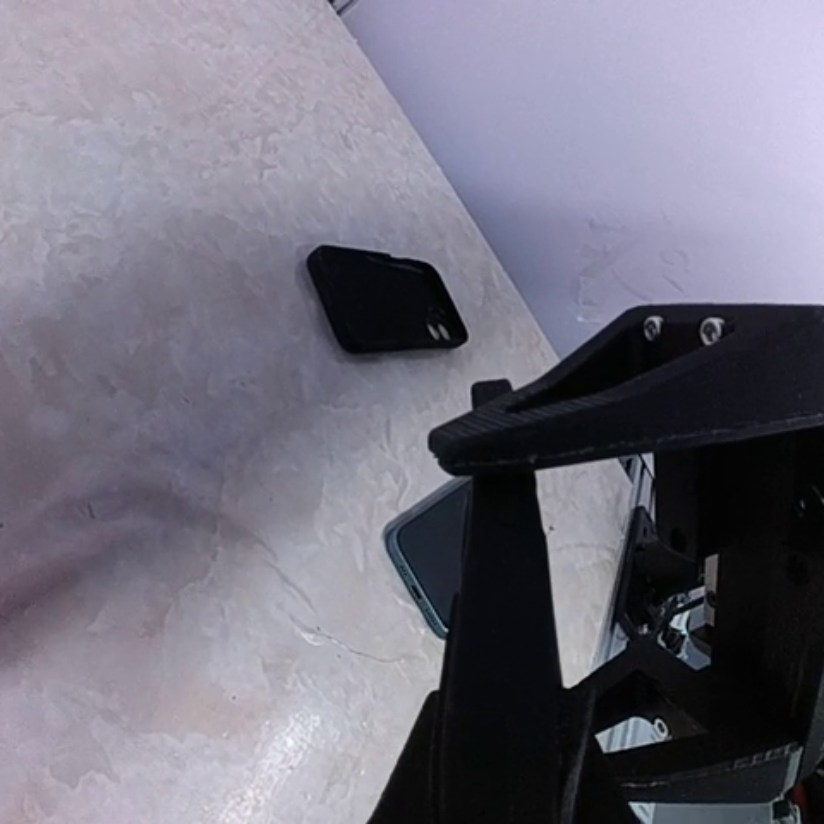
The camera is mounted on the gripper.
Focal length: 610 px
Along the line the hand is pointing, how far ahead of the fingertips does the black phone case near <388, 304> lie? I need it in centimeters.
34.6 centimeters
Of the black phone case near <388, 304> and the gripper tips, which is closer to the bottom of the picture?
the gripper tips
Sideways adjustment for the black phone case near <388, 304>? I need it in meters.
0.071 meters left
